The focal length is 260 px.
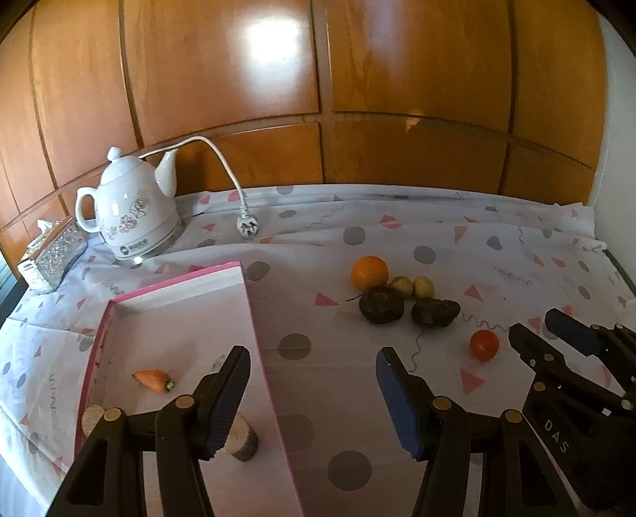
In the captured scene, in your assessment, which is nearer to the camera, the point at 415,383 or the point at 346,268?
the point at 415,383

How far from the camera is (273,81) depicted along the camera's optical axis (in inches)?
14.35

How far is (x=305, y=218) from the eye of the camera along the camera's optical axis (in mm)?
413

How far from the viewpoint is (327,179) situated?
476 millimetres

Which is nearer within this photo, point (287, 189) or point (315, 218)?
point (315, 218)

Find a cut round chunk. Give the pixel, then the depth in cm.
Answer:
(242, 440), 13.0 cm

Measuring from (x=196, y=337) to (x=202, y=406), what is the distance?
184 millimetres

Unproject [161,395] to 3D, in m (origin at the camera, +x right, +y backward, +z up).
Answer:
(-0.140, -0.176, -0.118)

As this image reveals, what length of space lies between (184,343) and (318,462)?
16.9 cm

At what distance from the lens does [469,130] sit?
0.39m

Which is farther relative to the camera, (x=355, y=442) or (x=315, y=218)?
(x=315, y=218)

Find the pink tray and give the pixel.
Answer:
(247,309)

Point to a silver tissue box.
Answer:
[52,258]

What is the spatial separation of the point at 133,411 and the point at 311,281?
0.23 m

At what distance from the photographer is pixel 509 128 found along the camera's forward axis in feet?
1.22

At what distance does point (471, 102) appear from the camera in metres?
0.36

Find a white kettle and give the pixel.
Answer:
[132, 215]

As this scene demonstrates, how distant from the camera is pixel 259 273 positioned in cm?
30.2

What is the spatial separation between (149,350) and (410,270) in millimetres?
312

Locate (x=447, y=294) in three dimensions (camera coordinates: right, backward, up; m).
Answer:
(0.150, -0.273, -0.039)

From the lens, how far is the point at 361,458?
13.9 centimetres
